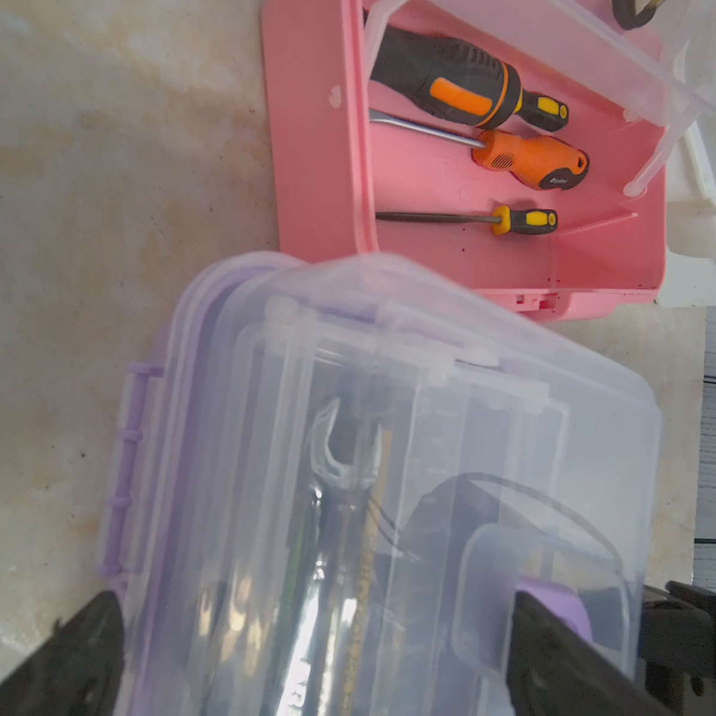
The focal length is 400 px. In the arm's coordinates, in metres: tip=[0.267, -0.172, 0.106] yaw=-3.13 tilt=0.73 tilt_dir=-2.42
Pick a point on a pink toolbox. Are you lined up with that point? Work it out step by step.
Pink toolbox: at (354, 167)
Where the gripper would land if lowered straight down: (176, 494)
Gap right in the picture ~ 0.037 m
Gap up in the picture ~ 0.112 m
Picture right, in the arm's axes = (cos(yaw), sin(yaw)) = (cos(-3.13), sin(-3.13)) = (-1.000, -0.012)
Picture up, in the arm's axes = (-sin(yaw), cos(yaw)) = (0.012, -1.000)
Move = gap right * picture right + gap up * picture up = 0.037 * (-1.000, -0.012) + 0.112 * (0.012, -1.000) = (-0.036, -0.112) m
Target = tip + move = (0.267, -0.172) + (-0.036, -0.112) = (0.231, -0.284) m
Distance to move = sqrt((-0.036)**2 + (-0.112)**2) = 0.118 m
Lined up (within 0.02 m)? 0.118 >= 0.02, so no
